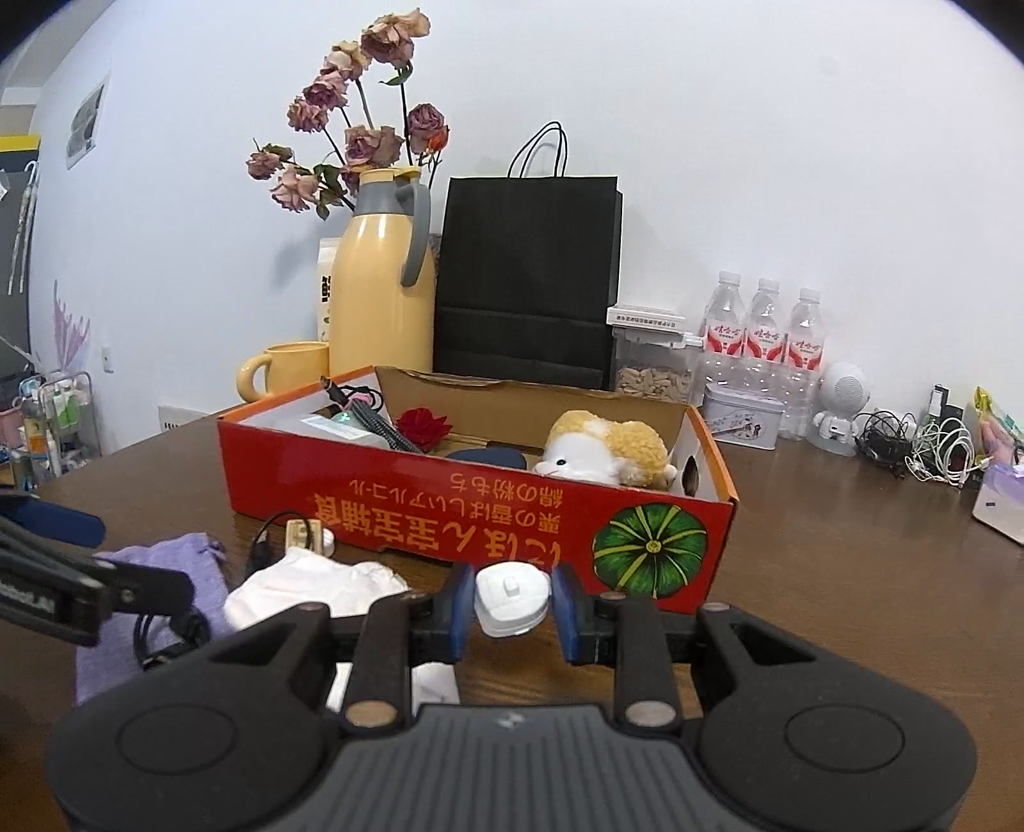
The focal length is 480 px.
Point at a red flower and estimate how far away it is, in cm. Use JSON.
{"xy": [424, 429], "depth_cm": 43.5}
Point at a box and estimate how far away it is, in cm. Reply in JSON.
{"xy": [659, 544], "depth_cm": 23.0}
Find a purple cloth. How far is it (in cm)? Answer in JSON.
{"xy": [168, 553], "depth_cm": 23.5}
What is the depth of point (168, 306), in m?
0.991
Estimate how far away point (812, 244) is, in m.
0.560
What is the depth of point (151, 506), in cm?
30.0
